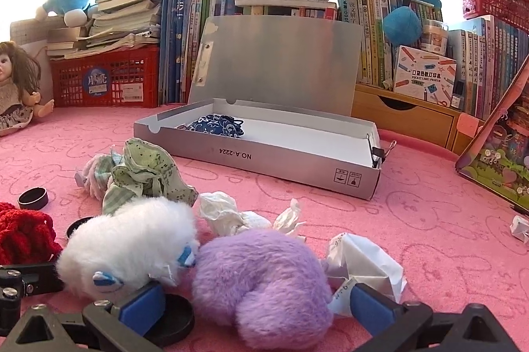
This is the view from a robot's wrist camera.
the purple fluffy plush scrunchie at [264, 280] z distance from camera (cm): 14.1
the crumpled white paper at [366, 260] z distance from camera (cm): 15.3
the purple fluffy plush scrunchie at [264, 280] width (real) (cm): 6.9
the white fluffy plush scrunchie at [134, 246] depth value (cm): 13.5
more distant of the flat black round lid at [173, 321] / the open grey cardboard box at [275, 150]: open grey cardboard box
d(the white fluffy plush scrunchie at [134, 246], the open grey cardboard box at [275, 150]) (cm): 19.3
